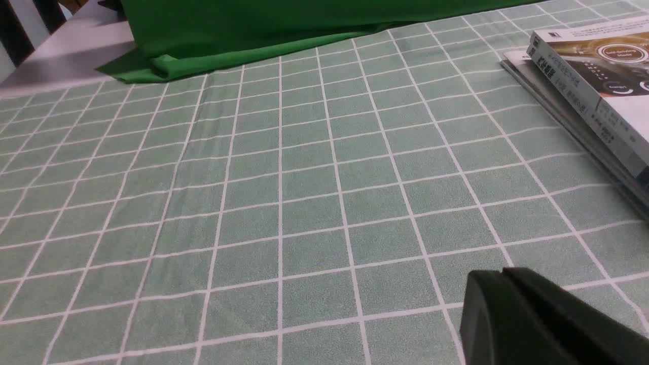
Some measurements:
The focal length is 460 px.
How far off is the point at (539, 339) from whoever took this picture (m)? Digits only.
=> 0.087
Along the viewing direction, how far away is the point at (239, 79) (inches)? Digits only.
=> 23.6
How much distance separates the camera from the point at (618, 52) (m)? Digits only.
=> 0.397
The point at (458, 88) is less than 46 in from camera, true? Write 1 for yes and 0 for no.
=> 1
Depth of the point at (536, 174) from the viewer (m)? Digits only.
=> 0.356
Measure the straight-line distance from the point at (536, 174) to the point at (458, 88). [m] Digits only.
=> 0.157
